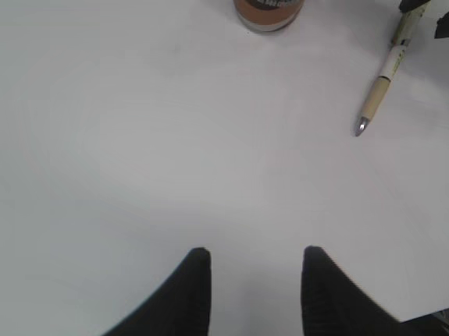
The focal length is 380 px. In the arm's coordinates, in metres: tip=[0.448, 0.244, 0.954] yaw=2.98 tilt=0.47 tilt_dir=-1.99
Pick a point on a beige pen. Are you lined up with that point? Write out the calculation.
Beige pen: at (408, 22)
Spot straight below the gripper: (223, 232)
Gap right in the picture ~ 0.156 m
Gap up in the picture ~ 0.181 m
Picture right, in the arm's axes = (cos(yaw), sin(yaw)) = (cos(2.98), sin(2.98)) = (-0.987, 0.161)
Picture up, in the arm's axes = (-sin(yaw), cos(yaw)) = (-0.161, -0.987)
Move = gap right * picture right + gap up * picture up = 0.156 * (-0.987, 0.161) + 0.181 * (-0.161, -0.987) = (-0.183, -0.154) m
Target = tip + move = (0.448, 0.244) + (-0.183, -0.154) = (0.265, 0.090) m
Distance to move = sqrt((-0.183)**2 + (-0.154)**2) = 0.239 m
Lined up (within 0.02 m)? 0.239 >= 0.02, so no
